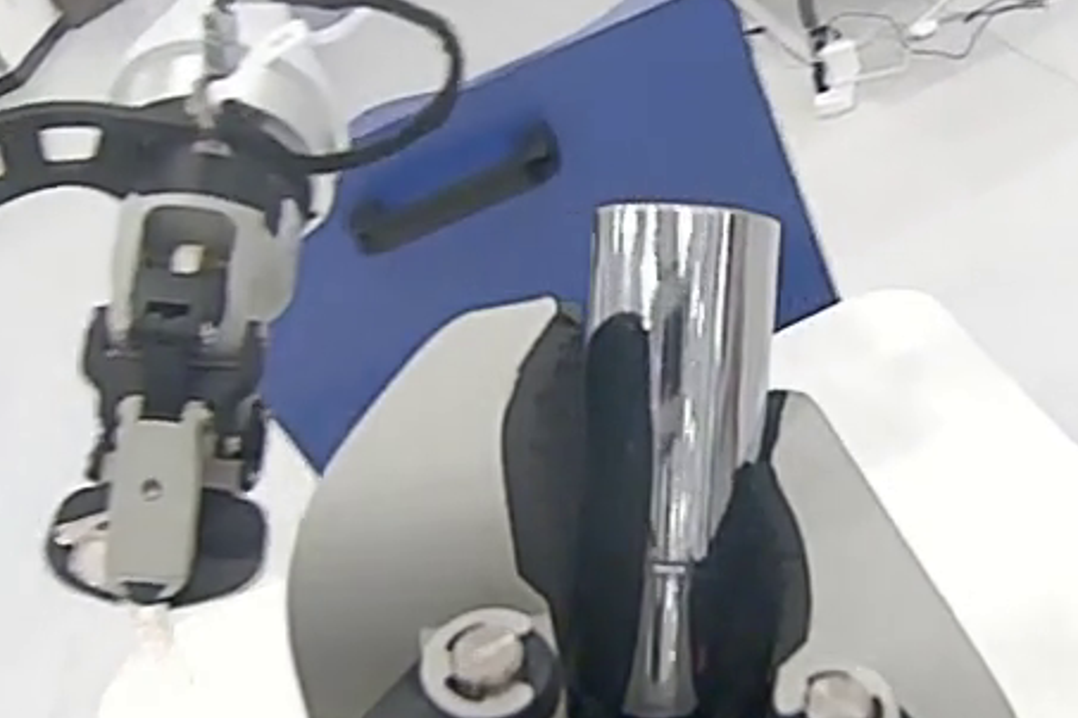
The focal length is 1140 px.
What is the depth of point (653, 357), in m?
0.111
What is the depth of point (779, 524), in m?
0.105
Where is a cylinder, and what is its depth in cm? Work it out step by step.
Location: (684, 276)
Opposite edges: (642, 717), (690, 206)
Apparent span = √((690 − 642)² + (717 − 206)²) = 513 px
Real span ≈ 5.1 cm
Distance from the camera = focal length × real span ÷ apparent span = 1140 × 5.1 ÷ 513 = 11.3 cm
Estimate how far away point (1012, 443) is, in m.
0.602
